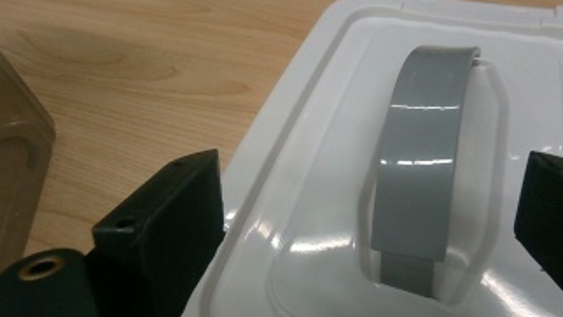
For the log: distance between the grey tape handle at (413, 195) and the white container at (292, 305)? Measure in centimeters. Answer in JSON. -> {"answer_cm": 6.0}
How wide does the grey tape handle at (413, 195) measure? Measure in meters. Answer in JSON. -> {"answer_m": 0.024}
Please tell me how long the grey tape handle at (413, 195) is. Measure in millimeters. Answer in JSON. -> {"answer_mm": 93}
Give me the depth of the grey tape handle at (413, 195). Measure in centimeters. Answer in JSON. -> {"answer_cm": 12.2}
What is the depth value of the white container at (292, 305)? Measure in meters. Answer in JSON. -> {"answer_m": 0.138}
